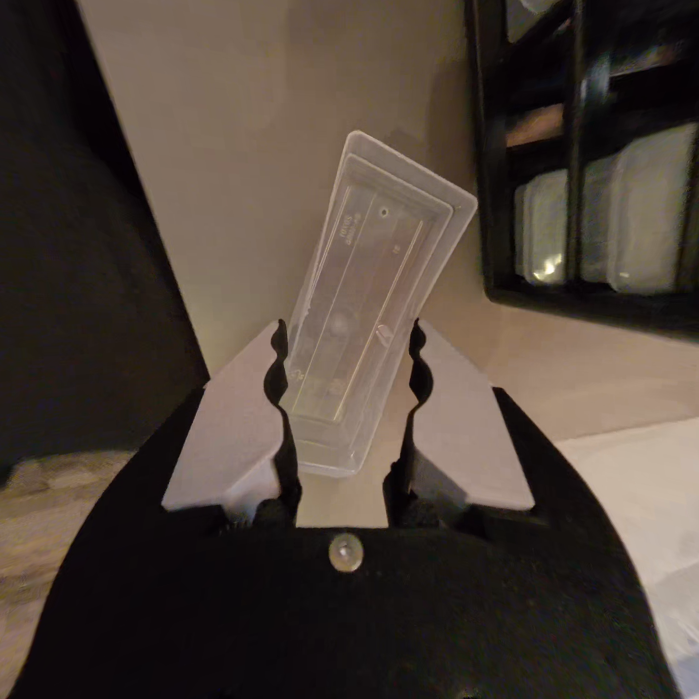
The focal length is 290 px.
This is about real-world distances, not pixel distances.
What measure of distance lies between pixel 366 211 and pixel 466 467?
0.14 m

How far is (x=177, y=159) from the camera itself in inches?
6.33

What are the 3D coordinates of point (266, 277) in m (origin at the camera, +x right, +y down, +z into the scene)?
(-0.053, -0.046, 0.187)

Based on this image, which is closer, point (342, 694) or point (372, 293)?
point (342, 694)

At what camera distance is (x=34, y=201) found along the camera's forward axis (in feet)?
0.53

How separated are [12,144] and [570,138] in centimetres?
27.7

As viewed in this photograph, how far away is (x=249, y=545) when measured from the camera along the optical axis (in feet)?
0.16

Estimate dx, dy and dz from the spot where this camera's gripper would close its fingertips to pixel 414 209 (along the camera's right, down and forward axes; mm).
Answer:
(37, -66, 16)

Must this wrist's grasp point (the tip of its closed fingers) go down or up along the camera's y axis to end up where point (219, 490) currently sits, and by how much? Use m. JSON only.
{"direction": "down", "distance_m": 0.045}

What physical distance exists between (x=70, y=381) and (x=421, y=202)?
0.839 ft

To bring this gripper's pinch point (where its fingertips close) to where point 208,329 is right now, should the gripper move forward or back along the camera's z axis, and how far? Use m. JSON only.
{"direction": "forward", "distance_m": 0.038}

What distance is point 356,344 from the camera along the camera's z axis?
0.19m

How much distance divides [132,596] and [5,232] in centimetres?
22.4

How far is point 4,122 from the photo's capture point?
0.15 m

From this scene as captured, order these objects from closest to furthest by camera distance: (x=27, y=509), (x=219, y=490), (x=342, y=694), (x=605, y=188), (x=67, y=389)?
1. (x=342, y=694)
2. (x=219, y=490)
3. (x=605, y=188)
4. (x=67, y=389)
5. (x=27, y=509)

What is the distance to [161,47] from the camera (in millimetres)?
146

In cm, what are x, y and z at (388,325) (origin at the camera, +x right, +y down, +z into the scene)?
(2.4, -1.5, 18.5)

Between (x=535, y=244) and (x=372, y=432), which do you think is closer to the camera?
(x=535, y=244)

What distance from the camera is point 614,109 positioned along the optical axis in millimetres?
127

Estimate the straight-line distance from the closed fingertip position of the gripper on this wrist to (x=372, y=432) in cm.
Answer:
8.4

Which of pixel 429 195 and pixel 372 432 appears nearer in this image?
pixel 429 195

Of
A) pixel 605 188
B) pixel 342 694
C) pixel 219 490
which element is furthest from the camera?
pixel 605 188

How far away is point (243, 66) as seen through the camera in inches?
6.07

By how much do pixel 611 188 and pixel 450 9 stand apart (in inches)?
5.44

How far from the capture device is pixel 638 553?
33.8cm

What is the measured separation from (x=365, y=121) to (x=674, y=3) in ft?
0.41

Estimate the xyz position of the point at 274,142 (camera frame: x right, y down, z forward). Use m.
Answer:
(-0.042, -0.118, 0.167)
